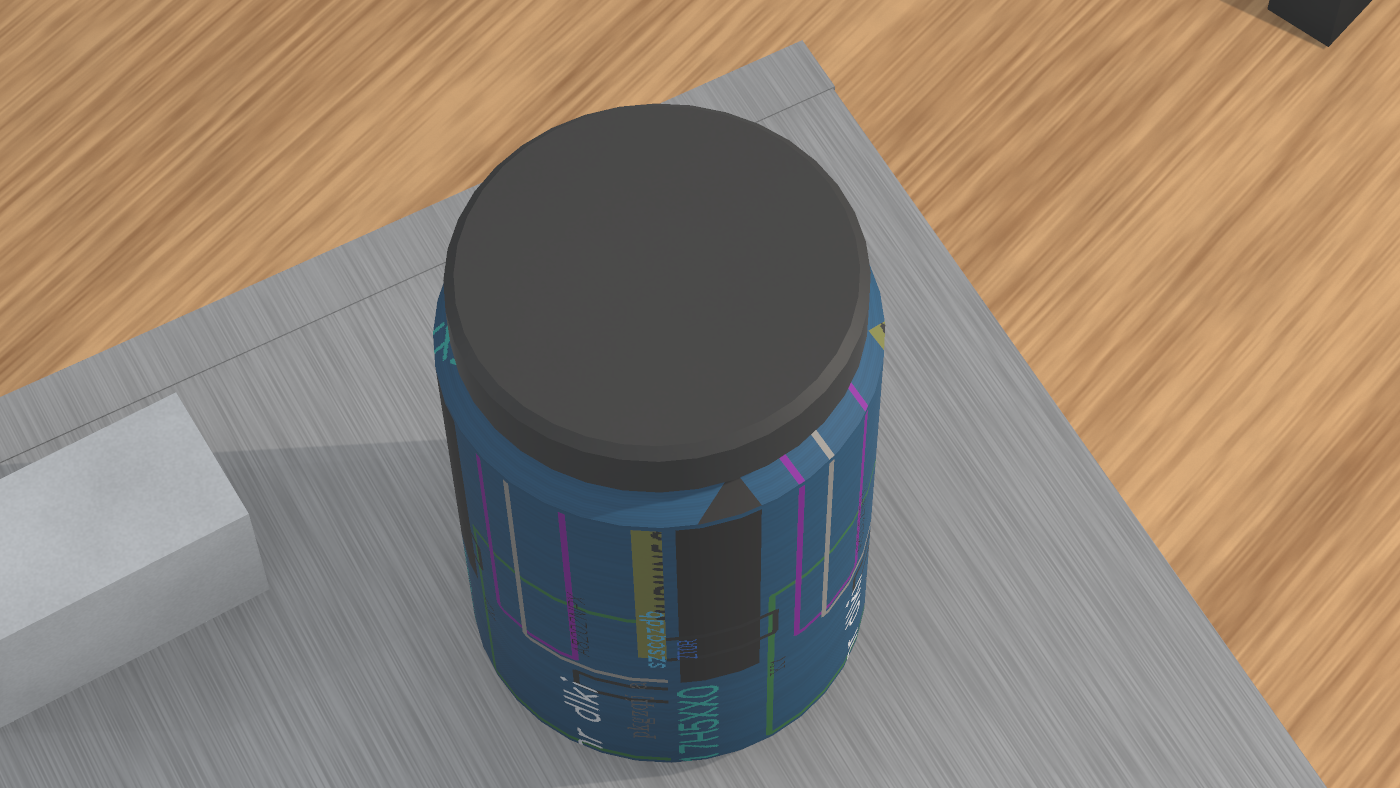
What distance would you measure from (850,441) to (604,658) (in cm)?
7.3

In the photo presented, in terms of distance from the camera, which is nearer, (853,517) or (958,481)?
(853,517)

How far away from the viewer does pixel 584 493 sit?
55.9cm

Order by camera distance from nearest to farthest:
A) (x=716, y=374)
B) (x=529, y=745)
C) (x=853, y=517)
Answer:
(x=716, y=374) → (x=853, y=517) → (x=529, y=745)

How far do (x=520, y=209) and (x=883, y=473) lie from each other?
0.485ft

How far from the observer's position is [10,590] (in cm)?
63.7

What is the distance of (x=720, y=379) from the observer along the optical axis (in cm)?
55.1

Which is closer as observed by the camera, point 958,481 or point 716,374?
point 716,374

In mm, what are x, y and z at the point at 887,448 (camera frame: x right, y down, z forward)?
(42, 12, 691)

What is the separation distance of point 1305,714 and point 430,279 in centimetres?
114.5

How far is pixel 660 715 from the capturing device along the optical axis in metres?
0.627

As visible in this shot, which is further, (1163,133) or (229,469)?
(1163,133)

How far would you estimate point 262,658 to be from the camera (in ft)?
2.185

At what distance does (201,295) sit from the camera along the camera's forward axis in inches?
75.59

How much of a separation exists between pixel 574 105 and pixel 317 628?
134.3 centimetres

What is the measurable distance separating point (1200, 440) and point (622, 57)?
45.3 cm

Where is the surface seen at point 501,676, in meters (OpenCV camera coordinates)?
(-0.042, 0.059, 0.654)

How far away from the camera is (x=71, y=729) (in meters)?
0.658

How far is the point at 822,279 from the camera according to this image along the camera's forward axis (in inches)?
22.13

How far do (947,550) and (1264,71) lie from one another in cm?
137.9

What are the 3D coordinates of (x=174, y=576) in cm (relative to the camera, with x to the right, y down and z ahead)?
(-11.0, 3.8, 64.9)

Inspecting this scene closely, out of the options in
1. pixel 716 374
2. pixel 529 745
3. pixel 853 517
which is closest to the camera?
pixel 716 374

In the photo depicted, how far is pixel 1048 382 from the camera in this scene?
6.173 ft
